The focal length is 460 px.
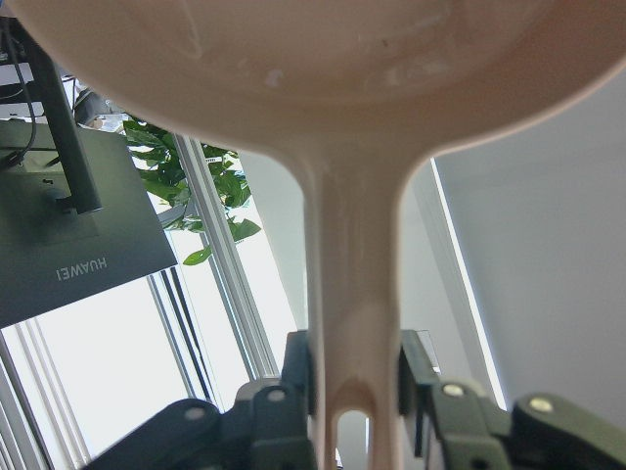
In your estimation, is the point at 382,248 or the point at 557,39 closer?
the point at 382,248

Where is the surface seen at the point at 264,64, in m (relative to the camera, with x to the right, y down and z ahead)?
(-0.023, -0.069, 0.187)

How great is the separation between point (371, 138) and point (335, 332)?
67 millimetres

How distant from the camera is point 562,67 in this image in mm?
156

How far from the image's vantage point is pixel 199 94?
171 millimetres

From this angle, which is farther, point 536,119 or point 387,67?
point 387,67

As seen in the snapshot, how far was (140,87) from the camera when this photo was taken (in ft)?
0.51

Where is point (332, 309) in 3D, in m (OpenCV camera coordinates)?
(0.004, 0.024, 0.145)

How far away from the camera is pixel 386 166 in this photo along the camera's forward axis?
15.0 centimetres

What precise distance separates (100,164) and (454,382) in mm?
912

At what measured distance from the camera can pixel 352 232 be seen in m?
0.15

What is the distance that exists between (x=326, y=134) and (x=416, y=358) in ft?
0.27

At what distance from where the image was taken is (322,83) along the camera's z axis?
0.19 metres

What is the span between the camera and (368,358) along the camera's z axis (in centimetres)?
14.4

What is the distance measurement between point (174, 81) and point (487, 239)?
1.72 m

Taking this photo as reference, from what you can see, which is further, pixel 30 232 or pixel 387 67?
pixel 30 232

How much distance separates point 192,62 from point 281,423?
146 millimetres

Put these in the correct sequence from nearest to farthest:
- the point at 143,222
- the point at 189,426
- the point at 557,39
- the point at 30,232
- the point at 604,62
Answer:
the point at 189,426 → the point at 604,62 → the point at 557,39 → the point at 30,232 → the point at 143,222

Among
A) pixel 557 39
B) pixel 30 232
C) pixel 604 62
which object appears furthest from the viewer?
pixel 30 232

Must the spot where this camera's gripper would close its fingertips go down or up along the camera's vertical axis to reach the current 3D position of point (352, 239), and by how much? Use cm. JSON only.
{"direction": "up", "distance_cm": 3.7}

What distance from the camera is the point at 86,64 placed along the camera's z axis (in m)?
0.14

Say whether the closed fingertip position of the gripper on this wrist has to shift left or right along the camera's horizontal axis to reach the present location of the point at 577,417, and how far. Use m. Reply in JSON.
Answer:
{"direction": "right", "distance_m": 0.043}

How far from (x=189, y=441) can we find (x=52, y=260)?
2.395ft

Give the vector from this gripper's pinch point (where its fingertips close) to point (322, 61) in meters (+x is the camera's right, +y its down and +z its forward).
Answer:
(-0.011, -0.109, 0.028)

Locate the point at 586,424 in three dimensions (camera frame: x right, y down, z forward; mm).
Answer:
(55, 39, 94)

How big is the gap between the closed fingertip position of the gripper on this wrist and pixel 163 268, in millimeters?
859

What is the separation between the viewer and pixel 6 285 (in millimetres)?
632
